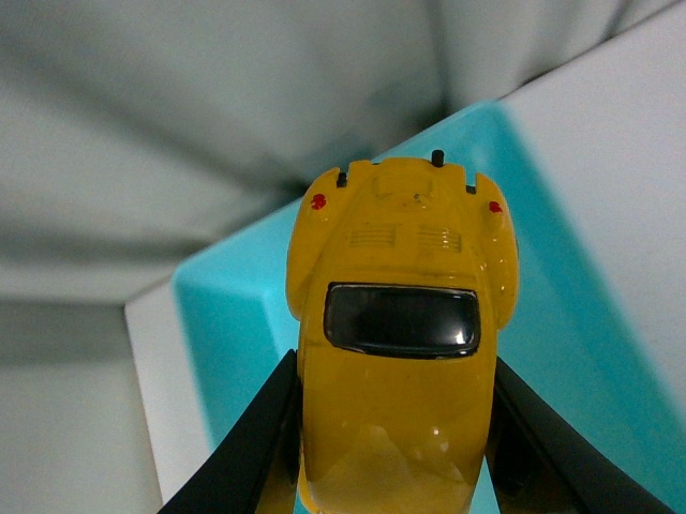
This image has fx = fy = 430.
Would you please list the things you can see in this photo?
I can see a yellow toy car, two black gripper fingers, a turquoise tray-like object, a pale surface and some grey fabric.

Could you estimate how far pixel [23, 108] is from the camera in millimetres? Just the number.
169

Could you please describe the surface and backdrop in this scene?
There is a plain whitish surface, with draped grey fabric behind it.

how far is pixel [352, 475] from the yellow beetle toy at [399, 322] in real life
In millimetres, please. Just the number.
28

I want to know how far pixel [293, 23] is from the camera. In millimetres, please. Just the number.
178

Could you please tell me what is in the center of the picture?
It is a yellow toy car with a dark rear window and small red lights.

